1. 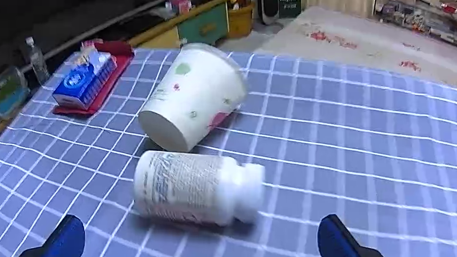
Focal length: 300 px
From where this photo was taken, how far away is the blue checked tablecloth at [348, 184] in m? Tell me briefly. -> Roughly 0.217 m from the viewpoint.
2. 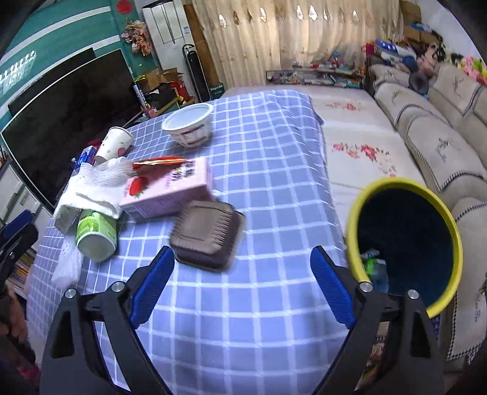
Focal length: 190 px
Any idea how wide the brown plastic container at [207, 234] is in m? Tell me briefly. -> Approximately 0.064 m.
